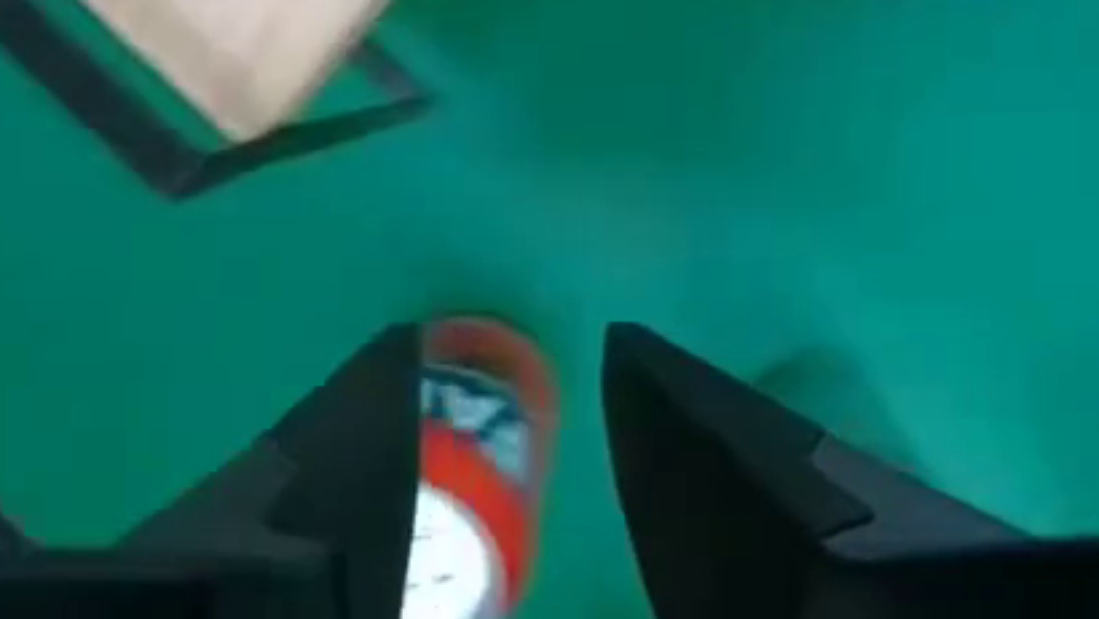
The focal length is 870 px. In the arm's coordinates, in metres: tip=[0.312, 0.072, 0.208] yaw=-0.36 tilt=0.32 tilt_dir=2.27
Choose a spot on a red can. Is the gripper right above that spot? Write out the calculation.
Red can: pixel (475, 446)
Where the gripper would land: (642, 153)
Offset right in the picture ≈ -0.034 m
Offset up in the picture ≈ -0.067 m
Picture right, in the arm's axes = (cos(yaw), sin(yaw)) = (cos(-0.36), sin(-0.36)) = (0.936, -0.352)
Picture up, in the arm's axes = (-sin(yaw), cos(yaw)) = (0.352, 0.936)
Move = offset right · picture right + offset up · picture up = -0.034 · (0.936, -0.352) + (-0.067) · (0.352, 0.936) = (-0.055, -0.051) m
Target = tip + move = (0.312, 0.072) + (-0.055, -0.051) = (0.257, 0.021) m
Length of the move = √((-0.055)² + (-0.051)²) = 0.075 m
Lined up (within 0.02 m)? 0.075 ≥ 0.02, so no
